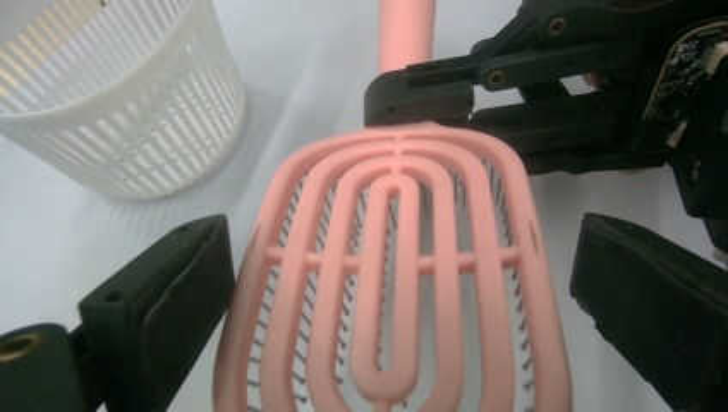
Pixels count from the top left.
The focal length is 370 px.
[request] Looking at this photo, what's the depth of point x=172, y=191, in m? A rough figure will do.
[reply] Close to 0.23 m.
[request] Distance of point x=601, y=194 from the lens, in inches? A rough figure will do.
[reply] Maybe 9 in.
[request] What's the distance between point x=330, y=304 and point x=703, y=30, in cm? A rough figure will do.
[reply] roughly 13 cm
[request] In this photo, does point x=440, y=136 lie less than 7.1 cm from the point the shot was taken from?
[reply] no
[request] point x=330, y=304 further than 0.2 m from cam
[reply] no
